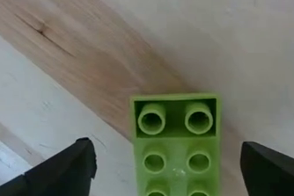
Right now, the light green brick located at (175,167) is 6 mm from the gripper tips.
